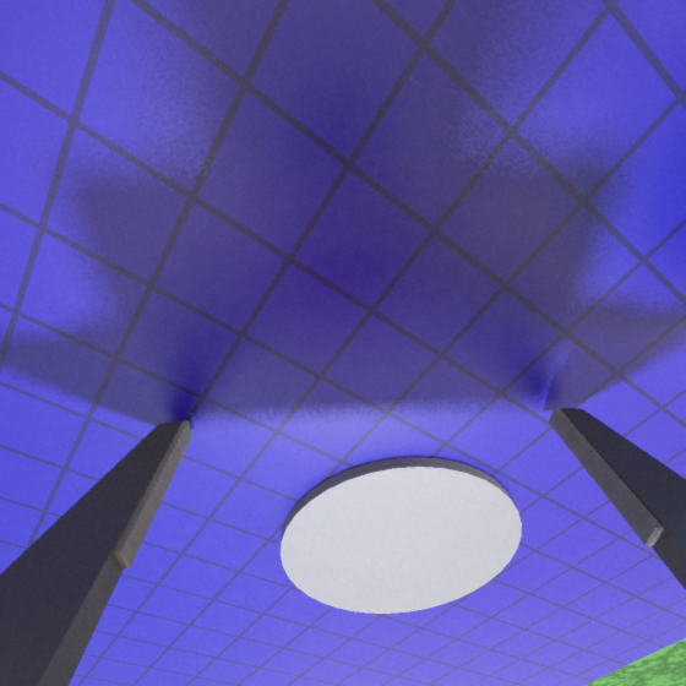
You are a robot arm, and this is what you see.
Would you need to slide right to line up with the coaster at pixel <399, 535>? yes
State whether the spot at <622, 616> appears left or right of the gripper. right
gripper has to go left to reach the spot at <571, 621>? no
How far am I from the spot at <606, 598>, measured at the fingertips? 16 centimetres
